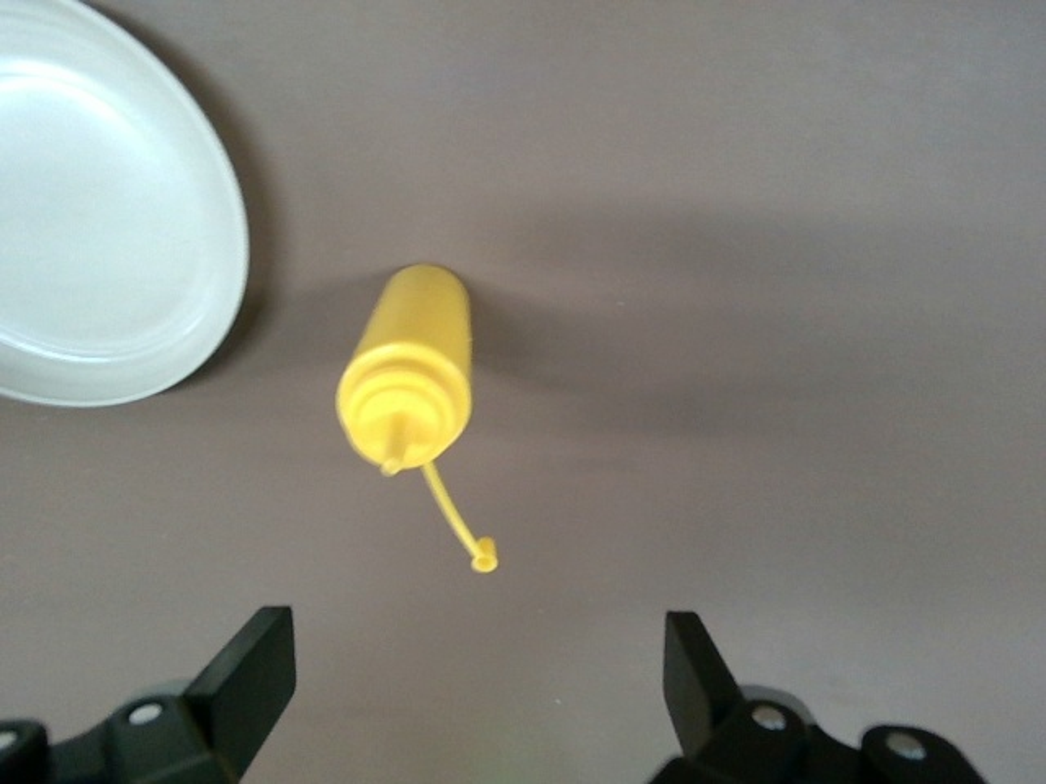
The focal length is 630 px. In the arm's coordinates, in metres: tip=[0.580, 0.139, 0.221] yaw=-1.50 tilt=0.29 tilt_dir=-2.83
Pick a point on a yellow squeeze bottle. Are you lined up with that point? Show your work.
Yellow squeeze bottle: pixel (404, 391)
Spot straight below the gripper: (475, 347)
Gap right in the picture ≈ -0.025 m
Gap up in the picture ≈ 0.036 m (measured parallel to the ground, though from here the point appears below the landing spot)
Picture right, in the arm's axes = (cos(yaw), sin(yaw)) = (cos(-1.50), sin(-1.50)) = (0.071, -0.997)
Picture up, in the arm's axes = (-sin(yaw), cos(yaw)) = (0.997, 0.071)
Move = gap right × picture right + gap up × picture up = -0.025 × (0.071, -0.997) + 0.036 × (0.997, 0.071) = (0.034, 0.027) m
Target = tip + move = (0.580, 0.139) + (0.034, 0.027) = (0.614, 0.166) m
Length of the move = √(0.034² + 0.027²) = 0.043 m
Lined up (within 0.02 m)? 0.043 ≥ 0.02, so no
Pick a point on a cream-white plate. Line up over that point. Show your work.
Cream-white plate: pixel (121, 203)
Spot straight below the gripper: (475, 347)
Gap right in the picture ≈ -0.175 m
Gap up in the picture ≈ 0.087 m
Picture right, in the arm's axes = (cos(yaw), sin(yaw)) = (cos(-1.50), sin(-1.50)) = (0.071, -0.997)
Picture up, in the arm's axes = (-sin(yaw), cos(yaw)) = (0.997, 0.071)
Move = gap right × picture right + gap up × picture up = -0.175 × (0.071, -0.997) + 0.087 × (0.997, 0.071) = (0.074, 0.181) m
Target = tip + move = (0.580, 0.139) + (0.074, 0.181) = (0.654, 0.320) m
Length of the move = √(0.074² + 0.181²) = 0.196 m
Already lined up (within 0.02 m)? 0.196 ≥ 0.02, so no
